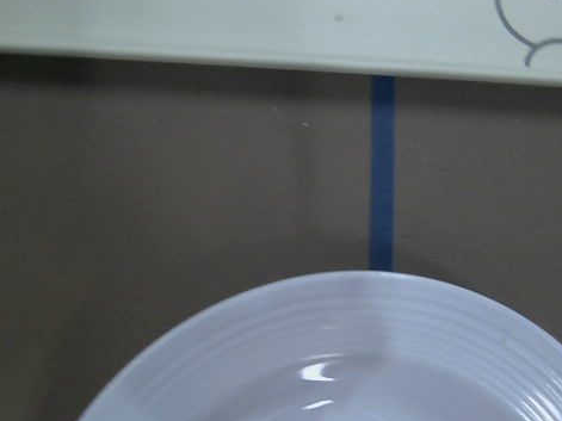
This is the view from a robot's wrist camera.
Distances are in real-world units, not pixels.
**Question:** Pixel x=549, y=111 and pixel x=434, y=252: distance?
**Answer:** 0.072 m

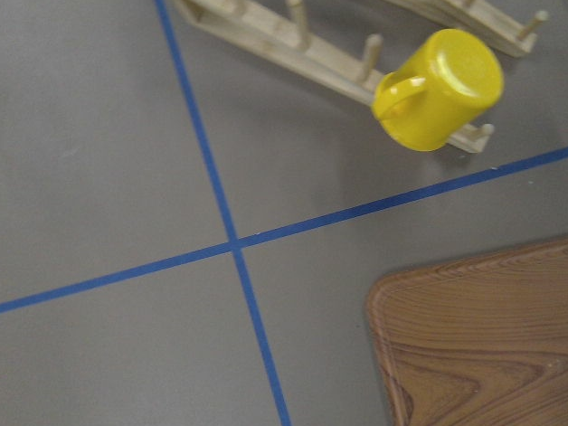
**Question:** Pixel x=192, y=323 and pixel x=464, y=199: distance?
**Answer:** 0.297 m

